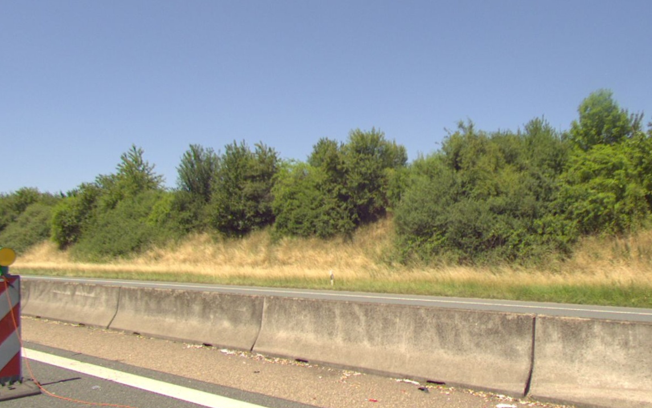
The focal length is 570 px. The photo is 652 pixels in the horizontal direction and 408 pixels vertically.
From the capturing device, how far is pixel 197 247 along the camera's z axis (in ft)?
156

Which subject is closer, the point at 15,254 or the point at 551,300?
the point at 551,300

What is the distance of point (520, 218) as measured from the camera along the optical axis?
94.1 ft

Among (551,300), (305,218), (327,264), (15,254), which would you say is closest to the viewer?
(551,300)

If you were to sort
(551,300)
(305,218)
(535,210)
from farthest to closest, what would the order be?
(305,218)
(535,210)
(551,300)

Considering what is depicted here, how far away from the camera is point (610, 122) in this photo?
36.2 metres

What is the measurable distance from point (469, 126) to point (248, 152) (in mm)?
20670

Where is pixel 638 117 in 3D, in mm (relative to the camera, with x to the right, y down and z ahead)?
(22619, -6104, 40438)

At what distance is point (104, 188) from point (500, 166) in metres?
46.4

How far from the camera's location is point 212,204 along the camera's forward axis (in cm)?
5129

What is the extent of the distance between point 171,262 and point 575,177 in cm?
3145

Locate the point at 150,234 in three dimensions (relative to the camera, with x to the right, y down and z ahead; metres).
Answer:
(-15.54, 2.69, 51.21)

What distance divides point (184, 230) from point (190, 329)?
43451mm

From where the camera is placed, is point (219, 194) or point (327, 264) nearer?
point (327, 264)

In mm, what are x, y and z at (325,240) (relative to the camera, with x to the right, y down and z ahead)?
(-18, 2463, 39265)

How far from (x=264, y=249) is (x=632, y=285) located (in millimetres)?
26561

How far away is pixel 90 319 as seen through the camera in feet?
36.2

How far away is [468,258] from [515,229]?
2.73 m

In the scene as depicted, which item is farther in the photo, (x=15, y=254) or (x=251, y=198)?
(x=15, y=254)

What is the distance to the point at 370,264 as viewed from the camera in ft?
109

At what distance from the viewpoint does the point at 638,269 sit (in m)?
23.4

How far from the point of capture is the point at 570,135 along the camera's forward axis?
130ft

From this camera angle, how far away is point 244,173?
46.7 metres
